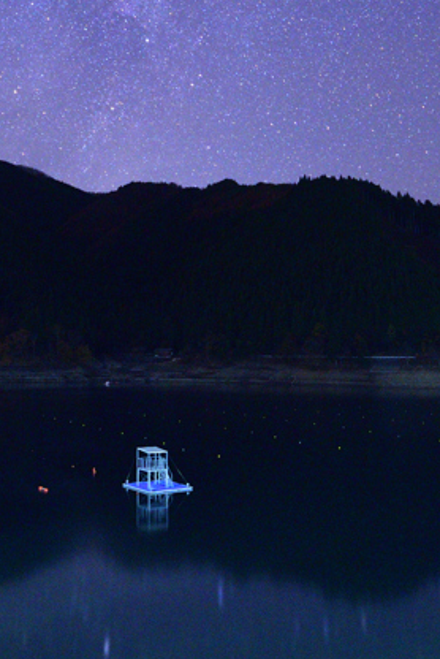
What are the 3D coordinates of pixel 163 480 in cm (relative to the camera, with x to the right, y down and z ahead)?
(-337, 851, 5796)

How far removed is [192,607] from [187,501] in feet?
68.7

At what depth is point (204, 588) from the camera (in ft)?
127

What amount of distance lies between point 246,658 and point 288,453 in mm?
47190

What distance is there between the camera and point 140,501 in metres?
56.4

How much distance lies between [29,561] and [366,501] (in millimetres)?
23799

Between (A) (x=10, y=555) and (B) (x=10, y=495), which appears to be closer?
(A) (x=10, y=555)

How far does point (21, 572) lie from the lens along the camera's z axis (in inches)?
1559

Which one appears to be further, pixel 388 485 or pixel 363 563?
pixel 388 485

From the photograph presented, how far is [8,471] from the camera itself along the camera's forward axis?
214ft

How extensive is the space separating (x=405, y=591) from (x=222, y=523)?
43.7 feet

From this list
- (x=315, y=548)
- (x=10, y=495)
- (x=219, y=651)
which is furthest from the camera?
(x=10, y=495)

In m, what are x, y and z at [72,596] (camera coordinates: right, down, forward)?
(-5.44, 9.48, 36.86)

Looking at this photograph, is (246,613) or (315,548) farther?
(315,548)

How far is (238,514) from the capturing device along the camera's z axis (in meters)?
53.8

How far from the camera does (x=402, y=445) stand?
83569 mm

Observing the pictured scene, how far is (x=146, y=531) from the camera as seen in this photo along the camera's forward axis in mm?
49016

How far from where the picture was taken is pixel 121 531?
48.8 m

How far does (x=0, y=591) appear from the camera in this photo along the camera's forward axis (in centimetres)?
3650

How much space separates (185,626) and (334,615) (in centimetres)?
548

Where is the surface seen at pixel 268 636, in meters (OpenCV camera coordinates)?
(1.37, 9.48, 33.13)

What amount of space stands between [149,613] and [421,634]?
8882mm

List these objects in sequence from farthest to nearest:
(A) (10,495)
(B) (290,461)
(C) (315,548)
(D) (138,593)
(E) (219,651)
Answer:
(B) (290,461) → (A) (10,495) → (C) (315,548) → (D) (138,593) → (E) (219,651)
